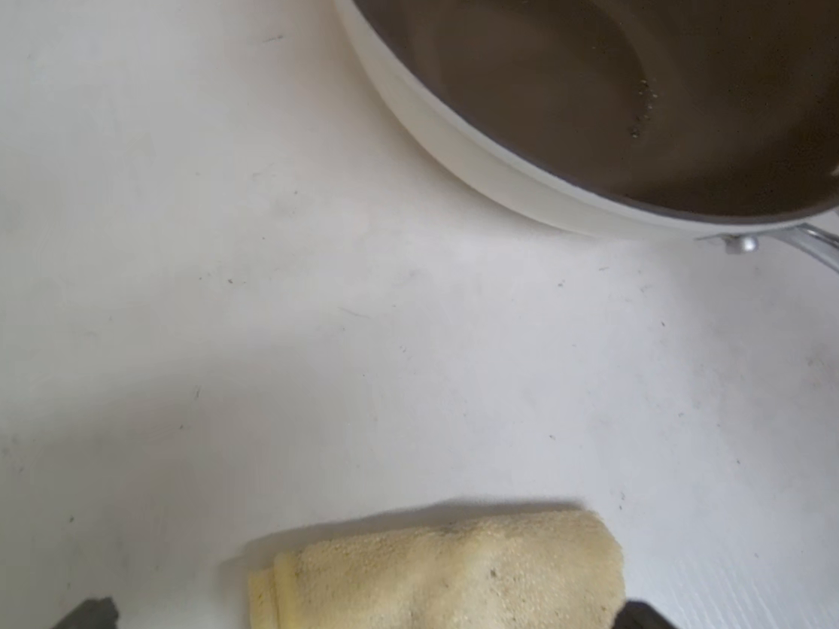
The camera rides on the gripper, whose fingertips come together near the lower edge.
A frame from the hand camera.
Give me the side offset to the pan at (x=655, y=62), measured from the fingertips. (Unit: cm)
Measured left/right from the fingertips, the pan at (x=655, y=62) sits 18.5 centimetres right.
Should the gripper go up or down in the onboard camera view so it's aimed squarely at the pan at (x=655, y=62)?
In the camera picture, the vertical way to aim at the pan at (x=655, y=62) is up.
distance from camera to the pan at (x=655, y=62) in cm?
The distance between the lens and the pan at (x=655, y=62) is 31.9 centimetres.
